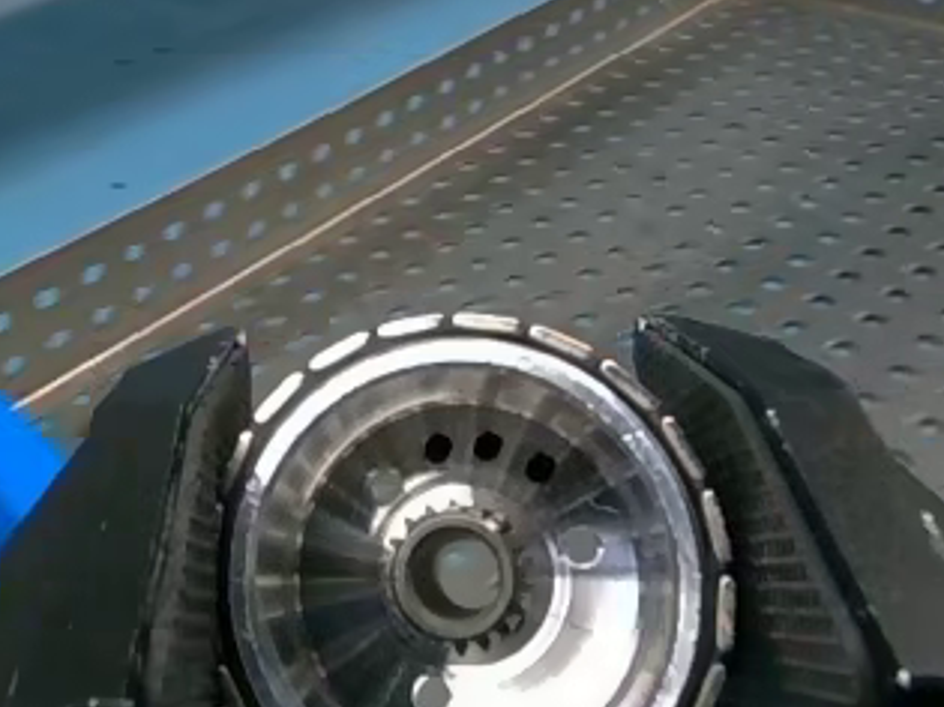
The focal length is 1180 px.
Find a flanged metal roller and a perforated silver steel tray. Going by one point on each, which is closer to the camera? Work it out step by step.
Flanged metal roller: pixel (480, 594), depth ~ 8.1 cm
Perforated silver steel tray: pixel (798, 130), depth ~ 41.3 cm
Depths: 8.1 < 41.3
Answer: flanged metal roller
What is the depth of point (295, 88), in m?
0.490
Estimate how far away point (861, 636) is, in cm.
6.2
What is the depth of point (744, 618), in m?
0.076
